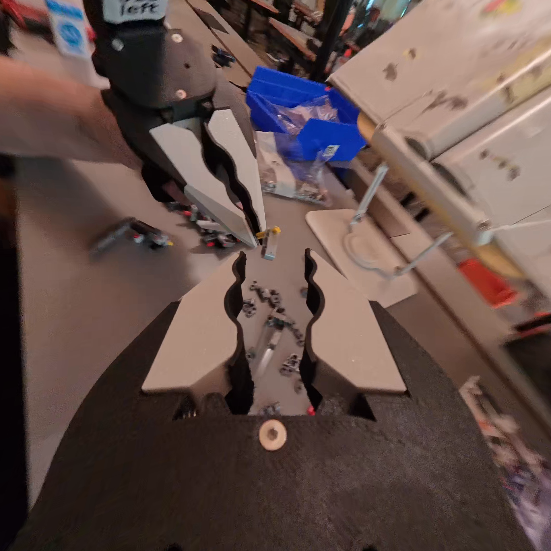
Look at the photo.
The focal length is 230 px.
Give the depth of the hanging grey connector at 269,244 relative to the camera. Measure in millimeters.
155 mm
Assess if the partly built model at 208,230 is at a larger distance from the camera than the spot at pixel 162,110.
yes
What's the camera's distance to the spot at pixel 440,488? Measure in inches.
1.7 in
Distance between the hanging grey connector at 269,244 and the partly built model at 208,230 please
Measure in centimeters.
19.2 cm
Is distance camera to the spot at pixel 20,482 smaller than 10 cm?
no
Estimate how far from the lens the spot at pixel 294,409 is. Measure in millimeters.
244 mm
